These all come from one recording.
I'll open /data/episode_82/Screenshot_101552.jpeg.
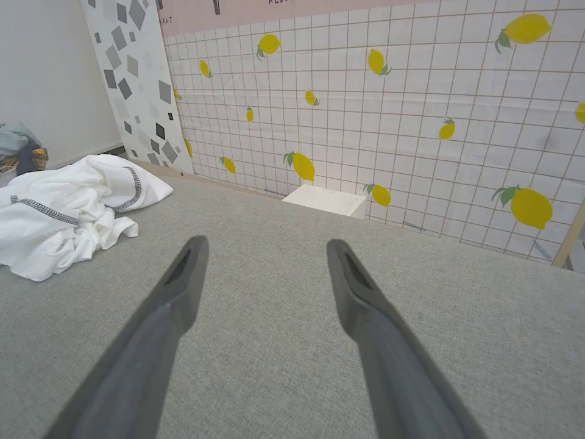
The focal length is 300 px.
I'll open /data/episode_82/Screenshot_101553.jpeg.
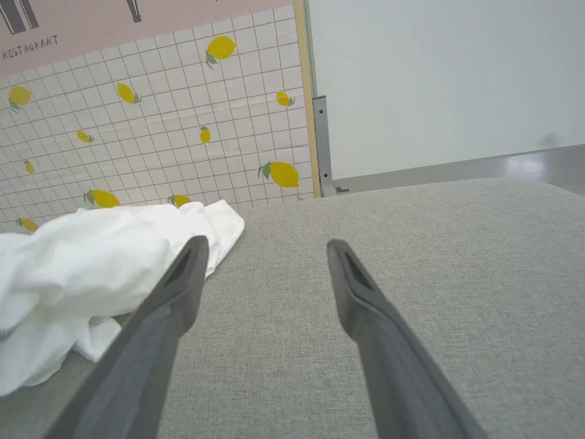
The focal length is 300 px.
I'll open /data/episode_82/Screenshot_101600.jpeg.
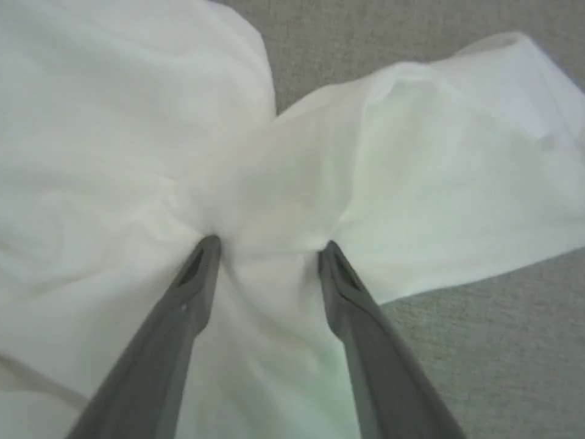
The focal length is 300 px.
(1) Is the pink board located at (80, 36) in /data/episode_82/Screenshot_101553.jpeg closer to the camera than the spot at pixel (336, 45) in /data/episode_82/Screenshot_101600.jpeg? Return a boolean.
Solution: False
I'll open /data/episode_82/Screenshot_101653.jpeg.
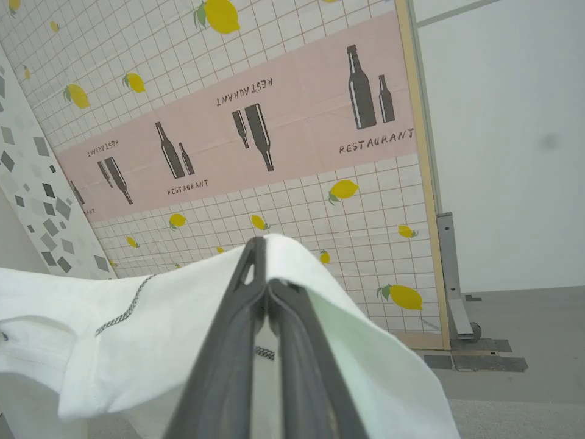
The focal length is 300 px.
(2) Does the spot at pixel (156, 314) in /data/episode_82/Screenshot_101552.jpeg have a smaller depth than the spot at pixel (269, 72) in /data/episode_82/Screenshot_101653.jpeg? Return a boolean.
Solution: True
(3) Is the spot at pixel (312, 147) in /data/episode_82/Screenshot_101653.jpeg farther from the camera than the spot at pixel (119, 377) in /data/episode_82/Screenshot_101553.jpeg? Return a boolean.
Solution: True
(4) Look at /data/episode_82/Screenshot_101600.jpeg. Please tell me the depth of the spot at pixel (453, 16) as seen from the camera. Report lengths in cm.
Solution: 11.0
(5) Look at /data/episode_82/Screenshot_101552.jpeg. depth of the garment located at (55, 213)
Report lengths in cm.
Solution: 30.8
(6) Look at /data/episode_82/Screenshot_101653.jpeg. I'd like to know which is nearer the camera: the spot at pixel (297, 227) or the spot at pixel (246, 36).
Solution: spot at pixel (246, 36)
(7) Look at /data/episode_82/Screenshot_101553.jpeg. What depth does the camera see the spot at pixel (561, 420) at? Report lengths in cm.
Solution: 16.4
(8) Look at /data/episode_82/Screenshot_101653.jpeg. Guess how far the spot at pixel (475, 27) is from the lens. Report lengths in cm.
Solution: 71.5
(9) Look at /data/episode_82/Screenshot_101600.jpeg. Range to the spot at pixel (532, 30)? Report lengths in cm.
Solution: 11.5
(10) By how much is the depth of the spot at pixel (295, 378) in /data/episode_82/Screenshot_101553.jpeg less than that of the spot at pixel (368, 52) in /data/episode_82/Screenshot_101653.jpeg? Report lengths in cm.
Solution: 49.4
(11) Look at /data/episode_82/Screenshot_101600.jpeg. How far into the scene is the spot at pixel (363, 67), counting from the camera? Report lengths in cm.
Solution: 10.6
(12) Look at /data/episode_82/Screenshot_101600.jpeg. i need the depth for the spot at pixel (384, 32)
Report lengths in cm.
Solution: 10.7
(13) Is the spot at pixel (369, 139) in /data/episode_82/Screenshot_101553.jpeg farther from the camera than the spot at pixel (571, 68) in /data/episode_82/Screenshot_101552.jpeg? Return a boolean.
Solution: True
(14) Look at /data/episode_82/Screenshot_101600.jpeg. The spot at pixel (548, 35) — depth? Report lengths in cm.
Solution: 11.6
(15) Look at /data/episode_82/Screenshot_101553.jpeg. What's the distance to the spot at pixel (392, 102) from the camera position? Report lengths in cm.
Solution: 96.5
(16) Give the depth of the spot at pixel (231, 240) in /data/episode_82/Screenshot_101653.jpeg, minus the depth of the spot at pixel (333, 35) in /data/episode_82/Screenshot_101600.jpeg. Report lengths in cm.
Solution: 89.1
